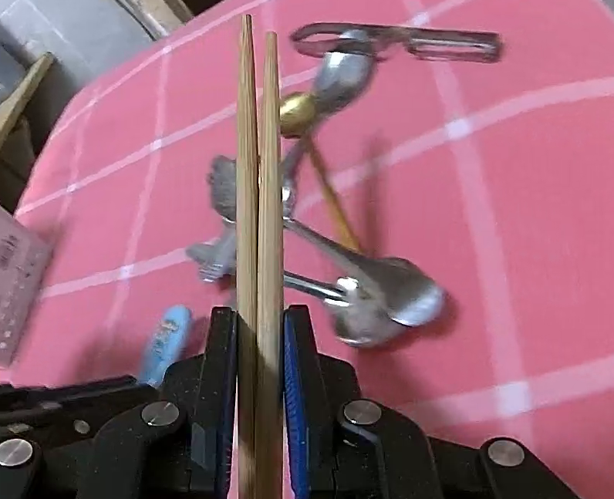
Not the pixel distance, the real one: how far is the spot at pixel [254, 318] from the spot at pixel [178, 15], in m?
approx. 0.782 m
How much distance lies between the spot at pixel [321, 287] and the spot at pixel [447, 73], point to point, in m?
approx. 0.117 m
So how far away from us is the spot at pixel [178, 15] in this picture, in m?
approx. 0.735 m
